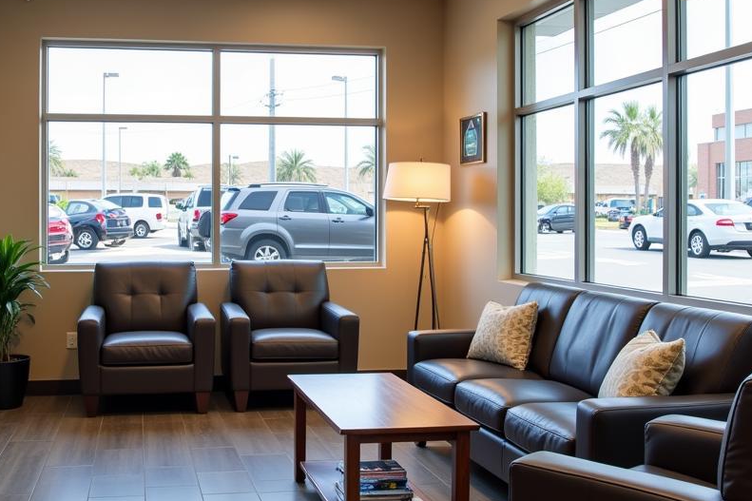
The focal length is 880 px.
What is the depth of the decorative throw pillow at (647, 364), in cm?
316.8
